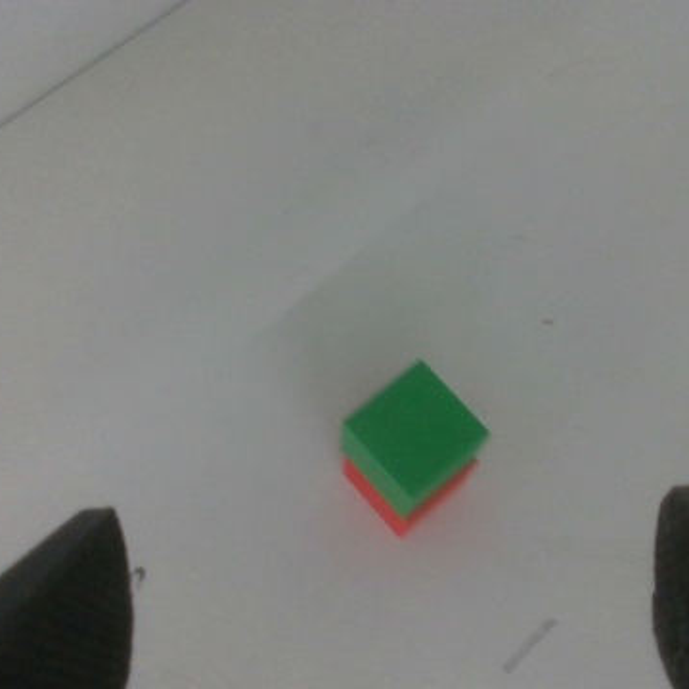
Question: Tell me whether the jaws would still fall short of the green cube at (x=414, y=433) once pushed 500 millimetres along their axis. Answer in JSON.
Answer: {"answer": false}

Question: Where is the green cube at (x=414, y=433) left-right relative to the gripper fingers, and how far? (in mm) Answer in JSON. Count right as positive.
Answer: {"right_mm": 16}

